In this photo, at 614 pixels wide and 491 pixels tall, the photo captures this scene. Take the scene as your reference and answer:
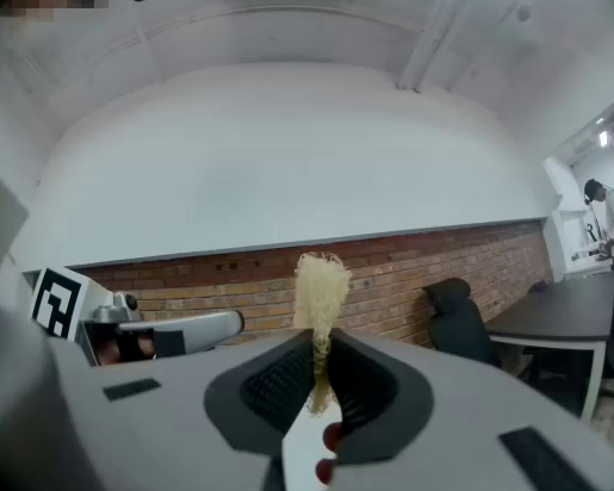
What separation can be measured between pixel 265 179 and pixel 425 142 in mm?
1120

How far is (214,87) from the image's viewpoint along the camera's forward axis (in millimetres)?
1021

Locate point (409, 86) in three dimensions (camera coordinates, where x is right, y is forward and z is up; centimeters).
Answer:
(92.6, 117.5, 149.2)

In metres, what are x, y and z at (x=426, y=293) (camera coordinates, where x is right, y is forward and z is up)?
(0.674, 0.882, -0.281)

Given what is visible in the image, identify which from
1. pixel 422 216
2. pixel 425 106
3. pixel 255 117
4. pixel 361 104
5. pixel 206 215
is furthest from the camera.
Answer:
pixel 425 106

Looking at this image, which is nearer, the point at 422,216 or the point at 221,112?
the point at 422,216

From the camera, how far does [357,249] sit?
92.6 centimetres

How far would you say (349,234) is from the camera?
31.27 inches

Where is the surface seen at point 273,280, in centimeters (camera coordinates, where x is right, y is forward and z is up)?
(-16.3, 86.4, -17.1)

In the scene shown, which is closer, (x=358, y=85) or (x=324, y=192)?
(x=324, y=192)

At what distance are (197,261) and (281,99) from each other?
1.136 metres

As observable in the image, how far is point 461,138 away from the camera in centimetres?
108.4

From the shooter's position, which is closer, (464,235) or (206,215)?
(206,215)

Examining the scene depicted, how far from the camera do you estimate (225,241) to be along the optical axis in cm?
75.2

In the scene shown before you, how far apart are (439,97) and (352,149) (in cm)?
152.1

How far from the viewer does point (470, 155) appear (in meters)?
1.039

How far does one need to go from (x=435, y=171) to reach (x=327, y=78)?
1.121m

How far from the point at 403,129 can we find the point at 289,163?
0.871 meters

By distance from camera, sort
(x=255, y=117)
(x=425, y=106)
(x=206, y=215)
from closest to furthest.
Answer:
(x=206, y=215), (x=255, y=117), (x=425, y=106)

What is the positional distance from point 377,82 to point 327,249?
1.552 m

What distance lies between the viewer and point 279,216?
794 mm

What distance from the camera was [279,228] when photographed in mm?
781

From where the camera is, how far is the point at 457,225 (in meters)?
0.873
